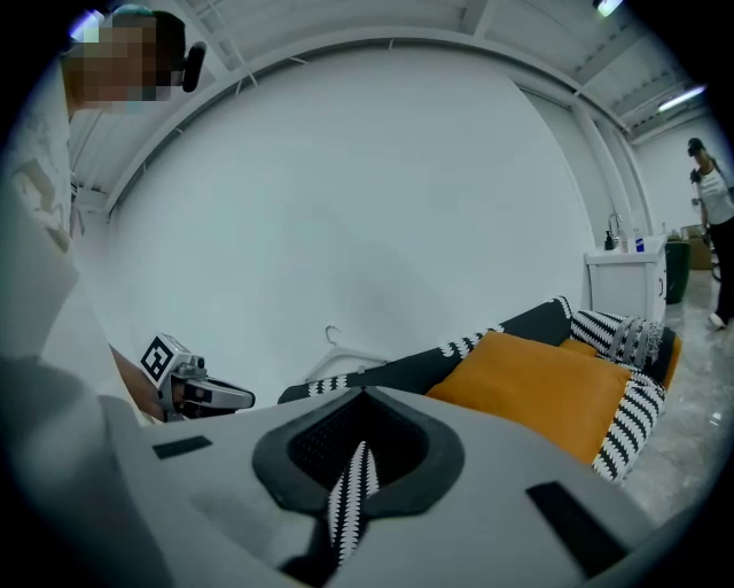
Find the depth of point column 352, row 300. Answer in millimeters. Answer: Approx. 670 mm.
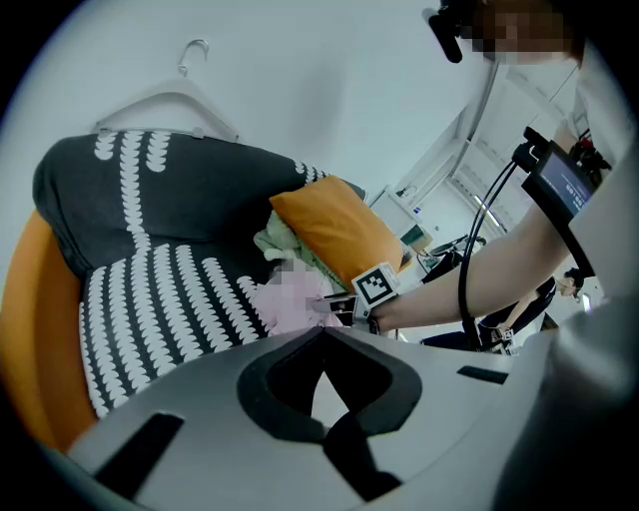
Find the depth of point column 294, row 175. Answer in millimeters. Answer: Approx. 515 mm.
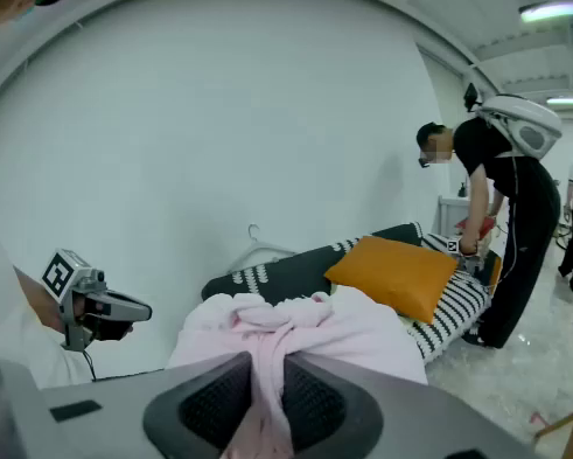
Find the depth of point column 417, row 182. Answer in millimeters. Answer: Approx. 1141 mm.
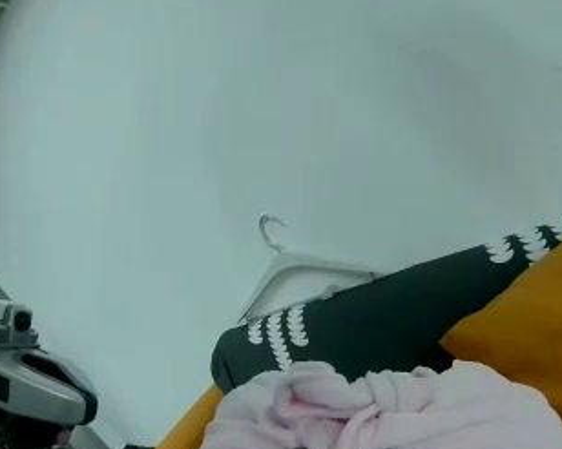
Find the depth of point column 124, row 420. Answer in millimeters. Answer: Approx. 1171 mm.
